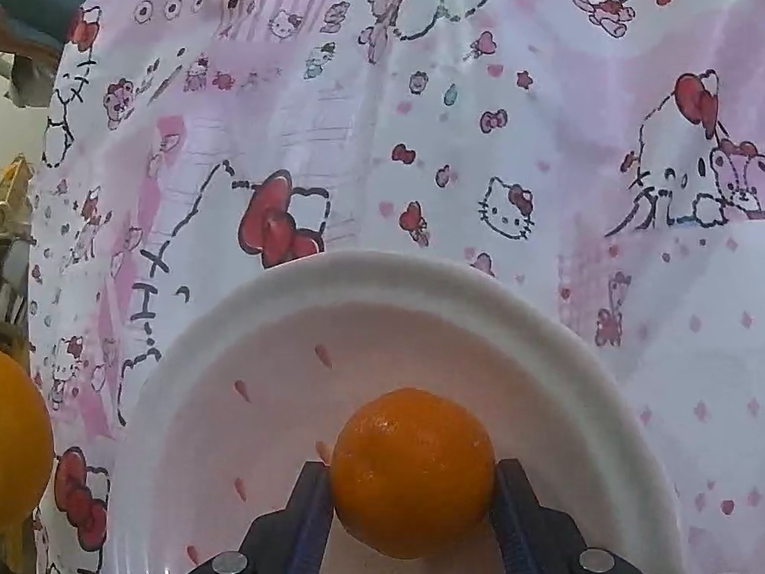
### Tell me the distance from the camera to the big orange @ column 413, row 465.
10.2 cm

### the big orange @ column 413, row 465 how wide
3.9 cm

### Give the depth of the Hello Kitty cloth relative to the camera.
11.2 cm

